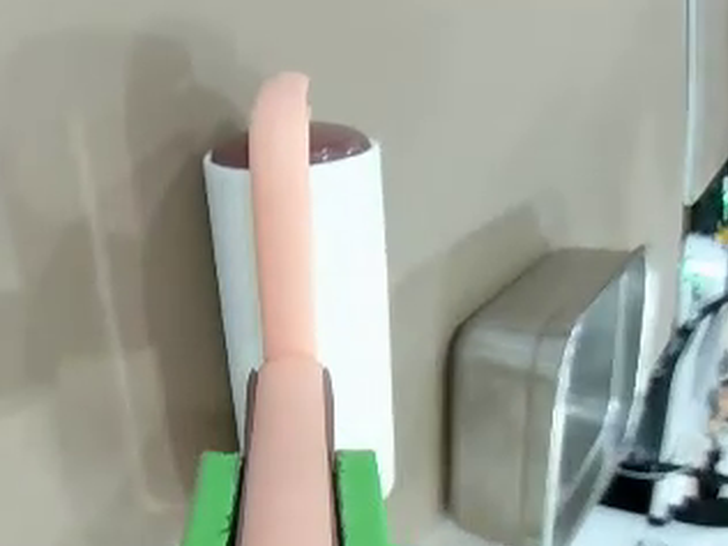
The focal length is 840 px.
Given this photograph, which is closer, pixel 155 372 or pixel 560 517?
pixel 155 372

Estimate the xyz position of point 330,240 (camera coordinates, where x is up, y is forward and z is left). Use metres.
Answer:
(0.007, 0.185, 0.007)

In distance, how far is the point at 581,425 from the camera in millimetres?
498

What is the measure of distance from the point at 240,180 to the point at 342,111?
0.321 feet

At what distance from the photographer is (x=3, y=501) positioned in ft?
0.559

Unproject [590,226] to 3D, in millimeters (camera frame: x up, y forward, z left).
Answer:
(31, 559, -156)

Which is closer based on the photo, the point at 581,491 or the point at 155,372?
the point at 155,372

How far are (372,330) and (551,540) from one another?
208 mm

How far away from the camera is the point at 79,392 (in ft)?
0.614

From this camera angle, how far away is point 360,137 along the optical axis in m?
0.198

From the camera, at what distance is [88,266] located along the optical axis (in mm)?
186

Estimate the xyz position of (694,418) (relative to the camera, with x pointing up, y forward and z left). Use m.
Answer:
(-0.401, 2.208, -0.934)

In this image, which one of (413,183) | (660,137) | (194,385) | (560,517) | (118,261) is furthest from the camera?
(660,137)

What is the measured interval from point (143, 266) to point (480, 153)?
211 millimetres

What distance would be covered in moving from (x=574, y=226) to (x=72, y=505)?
40.3 centimetres

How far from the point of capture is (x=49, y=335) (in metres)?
0.178

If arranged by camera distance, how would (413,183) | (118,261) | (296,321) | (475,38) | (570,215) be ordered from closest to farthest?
1. (296,321)
2. (118,261)
3. (413,183)
4. (475,38)
5. (570,215)

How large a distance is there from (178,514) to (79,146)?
108 millimetres

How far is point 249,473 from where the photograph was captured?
136 millimetres

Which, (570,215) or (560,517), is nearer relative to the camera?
(560,517)

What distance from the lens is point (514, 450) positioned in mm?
352

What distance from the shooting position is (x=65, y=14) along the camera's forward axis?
17.0 cm

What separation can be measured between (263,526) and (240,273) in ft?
0.269
